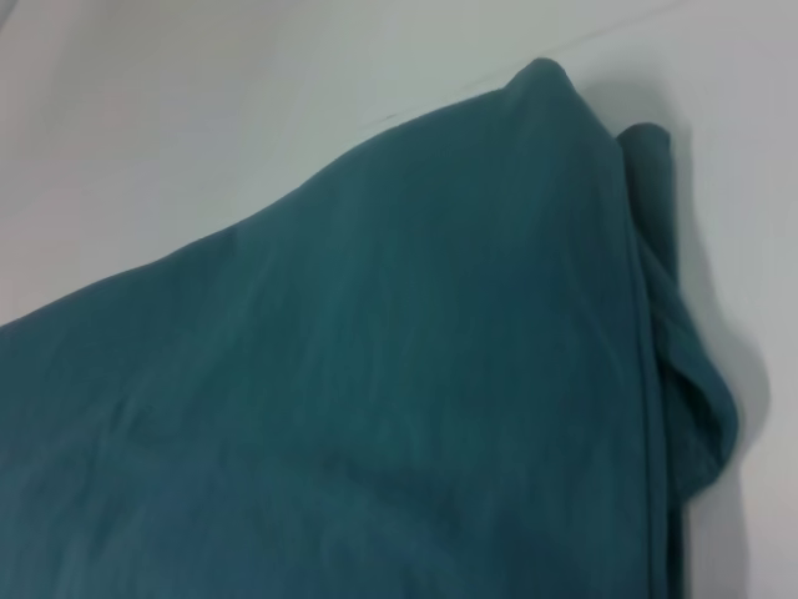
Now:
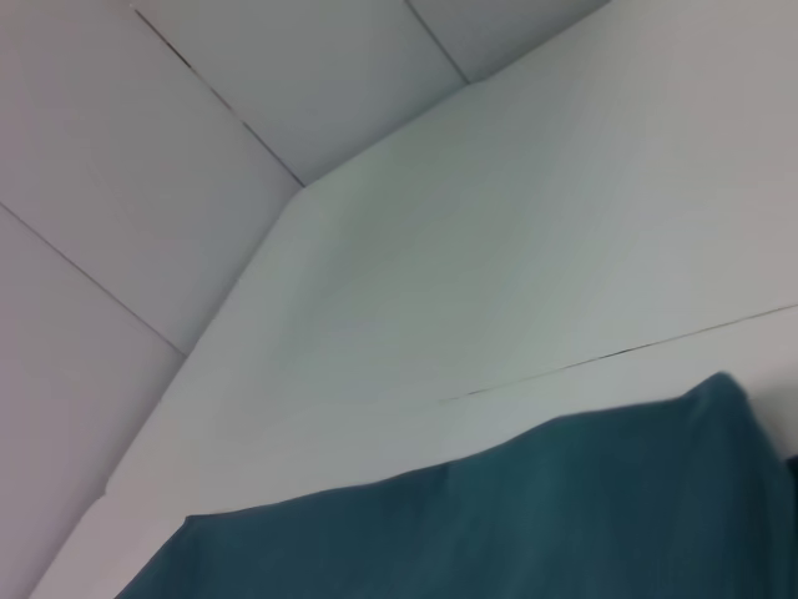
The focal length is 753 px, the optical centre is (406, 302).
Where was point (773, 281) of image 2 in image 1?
[538, 27]
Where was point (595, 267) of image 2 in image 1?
[362, 31]
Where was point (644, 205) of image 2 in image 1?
out of view
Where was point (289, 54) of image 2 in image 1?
out of view
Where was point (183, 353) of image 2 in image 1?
out of view
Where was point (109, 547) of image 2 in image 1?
out of view
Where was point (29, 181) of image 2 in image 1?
out of view
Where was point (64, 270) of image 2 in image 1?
out of view
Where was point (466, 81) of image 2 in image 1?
out of view
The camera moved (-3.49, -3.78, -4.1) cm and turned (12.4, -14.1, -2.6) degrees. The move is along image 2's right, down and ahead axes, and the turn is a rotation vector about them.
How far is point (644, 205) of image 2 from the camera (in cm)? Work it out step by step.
In image 1: out of view, so can't triangulate
Estimated depth ≈ 54.1 cm
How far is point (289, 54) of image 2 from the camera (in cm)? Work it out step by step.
In image 1: out of view, so can't triangulate
Estimated depth ≈ 110.1 cm
